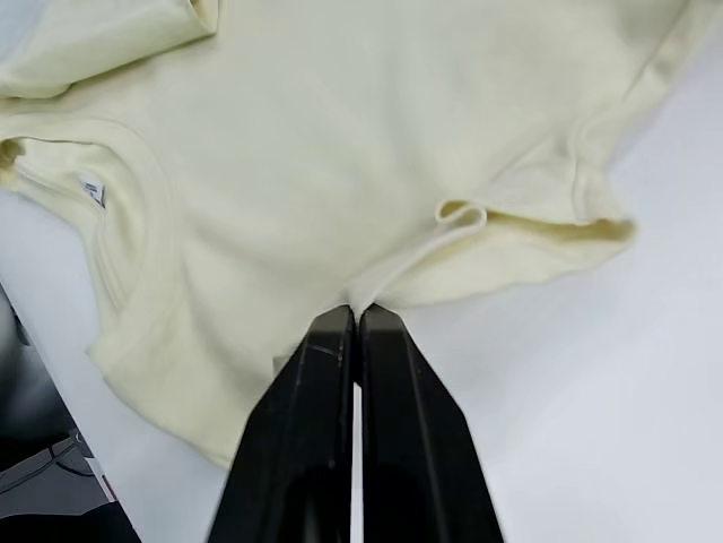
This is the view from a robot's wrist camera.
Q: From the camera's point of view, is the point at (559, 163) more than 20 centimeters away? True or false?
A: False
Q: Say the depth of the point at (671, 74).
A: 12.9 centimeters
Q: Let me know the depth of the point at (568, 131).
A: 13.0 centimeters
Q: Please identify which of the point at (395, 201) and the point at (407, 351) is nearest the camera.
A: The point at (407, 351)
Q: So how far away from us is the point at (459, 135) in this picture?
A: 14.3 centimeters
Q: the depth at the point at (694, 32)?
A: 12.9 centimeters
Q: Compute the norm of the vector from the point at (559, 163) to the point at (407, 351).
A: 10.2 centimeters
